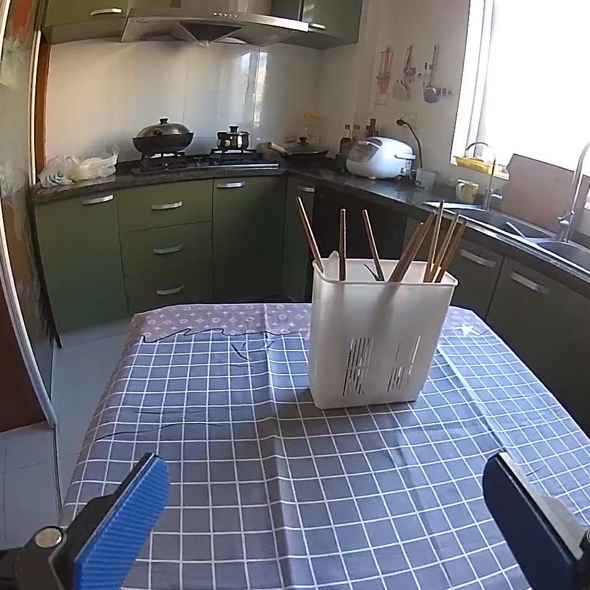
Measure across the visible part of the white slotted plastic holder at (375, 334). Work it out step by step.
Physical span ≈ 13.9 cm
Edge pixels: (310, 329), (439, 337)
Span in the image = sqrt((439 - 310)^2 + (337 - 329)^2) = 129 px
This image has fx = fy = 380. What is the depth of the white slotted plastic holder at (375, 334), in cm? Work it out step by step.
Distance = focal length * physical span / span in the image = 380 * 13.9 / 129 = 40.9 cm
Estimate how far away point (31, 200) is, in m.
1.18
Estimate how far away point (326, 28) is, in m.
1.55
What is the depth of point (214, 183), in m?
1.63
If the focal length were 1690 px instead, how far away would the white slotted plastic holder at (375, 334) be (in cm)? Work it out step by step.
Distance = focal length * physical span / span in the image = 1690 * 13.9 / 129 = 182.1 cm
